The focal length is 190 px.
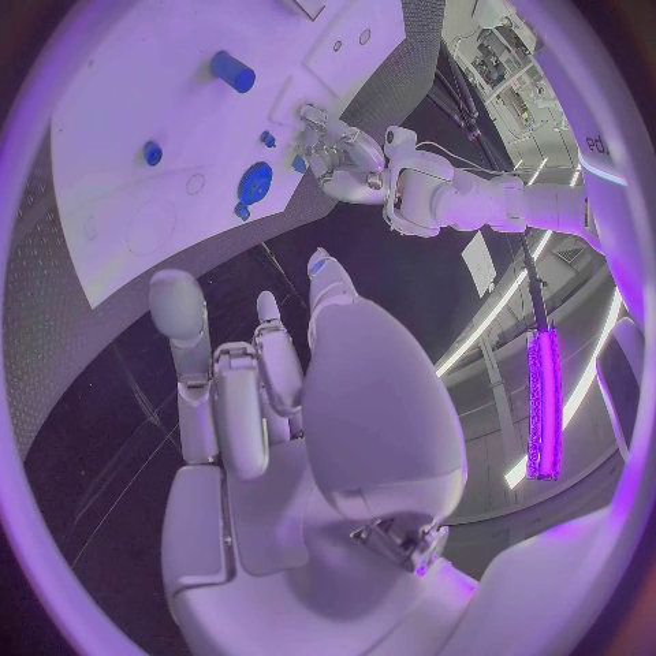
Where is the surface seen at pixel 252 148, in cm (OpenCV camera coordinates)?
(-9.0, -18.9, 18.9)

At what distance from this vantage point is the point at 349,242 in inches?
41.47

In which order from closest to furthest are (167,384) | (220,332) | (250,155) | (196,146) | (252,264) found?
(196,146) < (250,155) < (167,384) < (220,332) < (252,264)

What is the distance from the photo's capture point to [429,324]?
1.074 meters

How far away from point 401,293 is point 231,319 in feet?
3.149

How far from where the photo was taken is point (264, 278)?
1.006m

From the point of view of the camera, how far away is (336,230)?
1045 millimetres

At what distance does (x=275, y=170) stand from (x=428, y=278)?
1.055 m

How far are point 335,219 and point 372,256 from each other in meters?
0.283

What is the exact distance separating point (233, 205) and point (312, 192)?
0.920ft

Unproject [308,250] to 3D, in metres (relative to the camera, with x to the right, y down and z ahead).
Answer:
(-0.079, -0.378, 1.094)

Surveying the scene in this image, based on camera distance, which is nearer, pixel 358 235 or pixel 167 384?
pixel 167 384

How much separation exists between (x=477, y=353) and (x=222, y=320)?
2.874 meters

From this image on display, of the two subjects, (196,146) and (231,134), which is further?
(231,134)

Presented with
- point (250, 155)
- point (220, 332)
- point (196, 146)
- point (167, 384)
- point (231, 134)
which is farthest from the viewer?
point (220, 332)

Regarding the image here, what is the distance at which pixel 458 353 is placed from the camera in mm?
1913

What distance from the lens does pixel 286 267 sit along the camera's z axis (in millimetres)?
1130

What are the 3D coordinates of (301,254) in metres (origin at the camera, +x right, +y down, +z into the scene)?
(-0.122, -0.363, 1.110)

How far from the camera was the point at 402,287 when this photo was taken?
1.058 meters

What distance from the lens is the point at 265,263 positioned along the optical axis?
41.20 inches

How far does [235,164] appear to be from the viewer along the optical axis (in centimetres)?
18.9

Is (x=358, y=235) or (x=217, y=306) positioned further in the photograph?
(x=358, y=235)

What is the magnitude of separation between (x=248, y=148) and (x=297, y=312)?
35.60 inches
